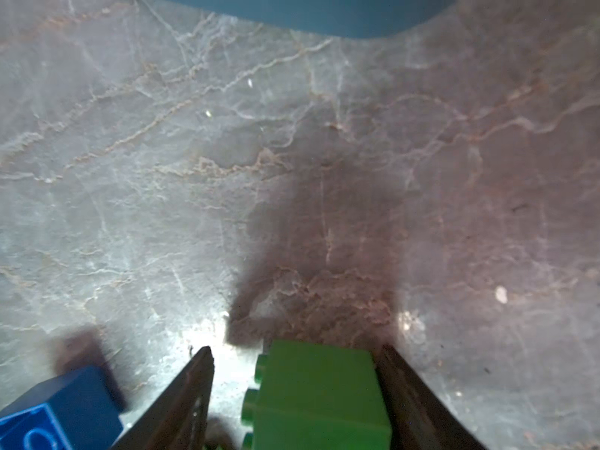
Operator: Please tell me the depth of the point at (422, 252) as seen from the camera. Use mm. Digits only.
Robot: 93
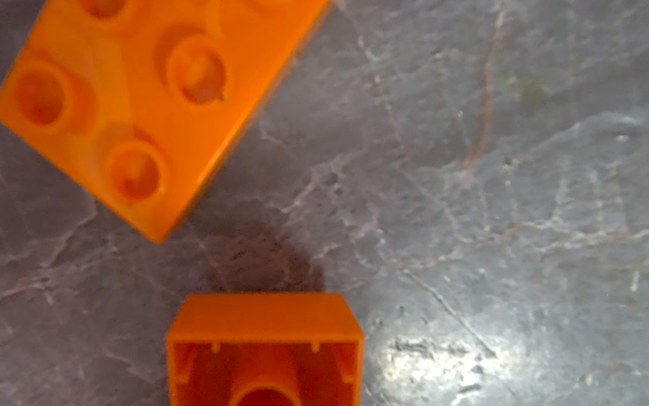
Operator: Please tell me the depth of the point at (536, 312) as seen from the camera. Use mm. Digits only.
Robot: 92
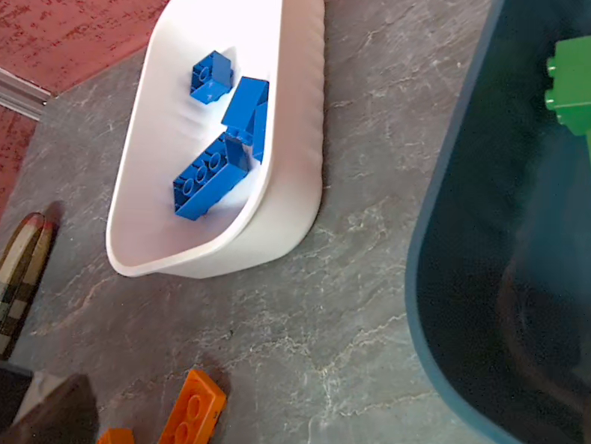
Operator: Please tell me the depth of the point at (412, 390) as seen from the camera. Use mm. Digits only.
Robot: 264
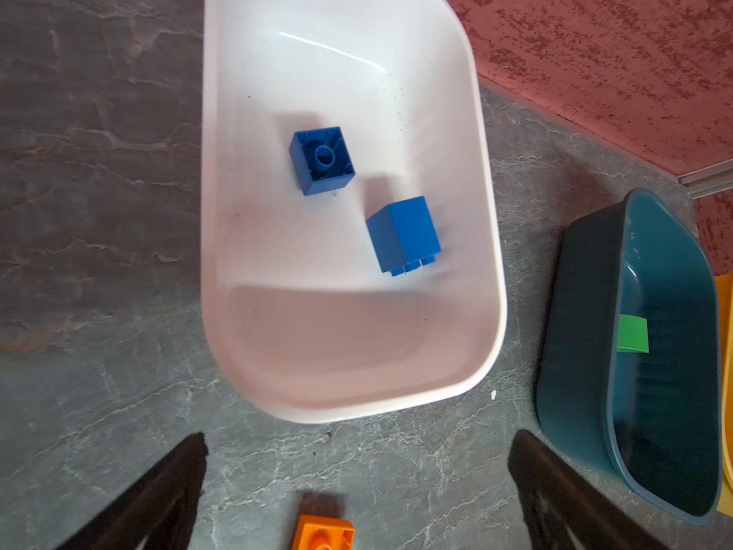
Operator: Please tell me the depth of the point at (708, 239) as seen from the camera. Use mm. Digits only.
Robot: 538
